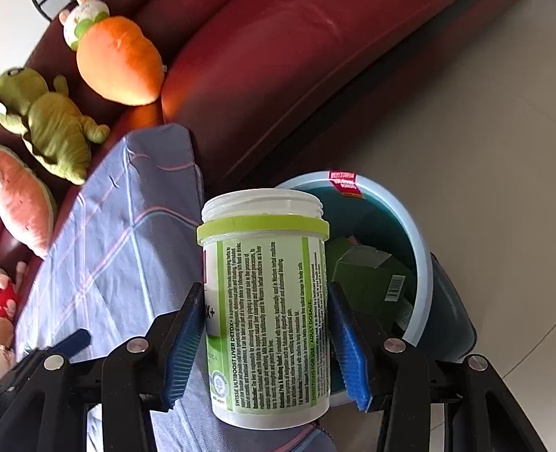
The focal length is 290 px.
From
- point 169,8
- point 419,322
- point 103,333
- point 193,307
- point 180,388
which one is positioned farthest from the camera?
point 169,8

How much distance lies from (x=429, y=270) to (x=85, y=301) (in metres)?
0.467

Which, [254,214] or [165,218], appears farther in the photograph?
[165,218]

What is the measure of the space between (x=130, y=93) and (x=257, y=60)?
18.63 inches

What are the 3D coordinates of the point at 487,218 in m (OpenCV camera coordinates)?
(0.483, -0.013, 0.551)

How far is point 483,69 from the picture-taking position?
0.638 metres

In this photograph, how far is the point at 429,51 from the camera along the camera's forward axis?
0.538 m

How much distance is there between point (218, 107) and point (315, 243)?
47.3cm

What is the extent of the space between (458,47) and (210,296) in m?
0.846

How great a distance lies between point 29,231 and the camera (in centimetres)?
80.0

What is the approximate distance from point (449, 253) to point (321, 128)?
0.398m

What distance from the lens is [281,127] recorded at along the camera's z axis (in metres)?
0.516

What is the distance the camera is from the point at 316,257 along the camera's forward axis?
100 mm

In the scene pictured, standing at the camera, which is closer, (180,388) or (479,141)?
(180,388)

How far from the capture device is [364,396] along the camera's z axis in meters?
0.066

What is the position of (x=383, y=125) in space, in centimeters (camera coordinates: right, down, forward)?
(31.2, -29.2, 78.3)

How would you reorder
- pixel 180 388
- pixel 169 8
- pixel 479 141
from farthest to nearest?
pixel 169 8 > pixel 479 141 > pixel 180 388

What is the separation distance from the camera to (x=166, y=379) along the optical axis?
6.7 cm

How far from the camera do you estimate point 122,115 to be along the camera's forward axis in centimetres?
81.4

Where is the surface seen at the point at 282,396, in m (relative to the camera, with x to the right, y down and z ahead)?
(0.002, 0.057, 0.086)

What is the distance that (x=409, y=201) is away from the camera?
0.676m

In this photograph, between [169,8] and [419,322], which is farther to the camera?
[169,8]

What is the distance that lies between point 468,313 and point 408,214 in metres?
0.455
